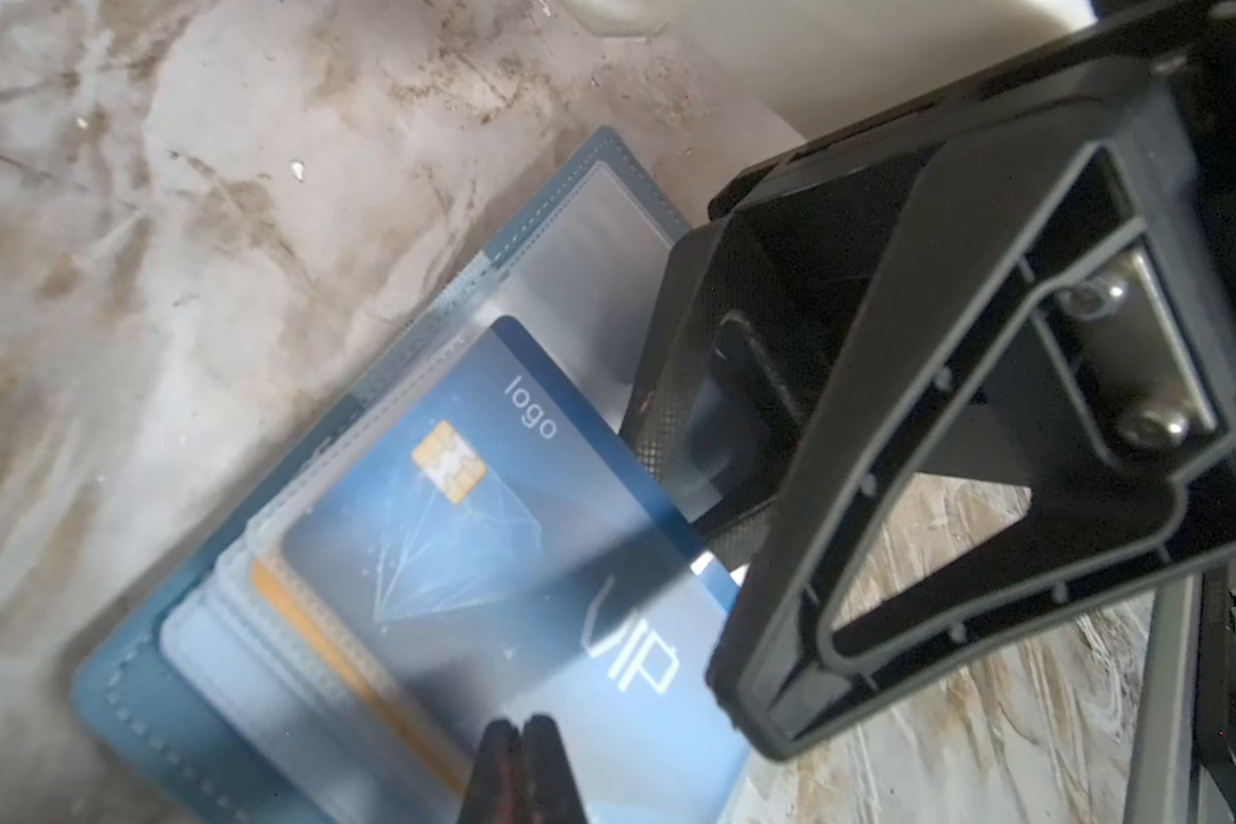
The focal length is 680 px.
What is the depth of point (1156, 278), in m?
0.081
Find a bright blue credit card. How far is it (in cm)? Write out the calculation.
Pixel: (494, 550)
Opposite edges: (390, 431), (731, 792)
Size in the image = √((731 - 390)² + (792 - 431)²) = 497 px
Physical size ≈ 8.3 cm
Depth = focal length · physical size / size in the image = 680 · 8.3 / 497 = 11.4 cm
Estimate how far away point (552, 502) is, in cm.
11.6
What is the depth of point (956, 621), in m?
0.092
